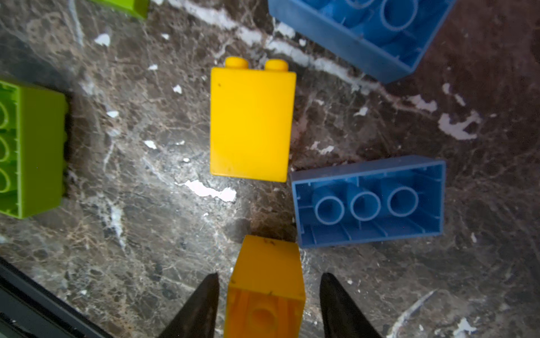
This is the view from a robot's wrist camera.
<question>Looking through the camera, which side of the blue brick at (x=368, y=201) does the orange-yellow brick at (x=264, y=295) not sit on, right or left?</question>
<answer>Right</answer>
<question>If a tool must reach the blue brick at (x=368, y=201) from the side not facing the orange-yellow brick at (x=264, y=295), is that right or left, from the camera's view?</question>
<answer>Right</answer>
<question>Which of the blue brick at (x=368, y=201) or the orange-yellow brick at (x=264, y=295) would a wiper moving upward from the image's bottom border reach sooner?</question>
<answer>The orange-yellow brick</answer>
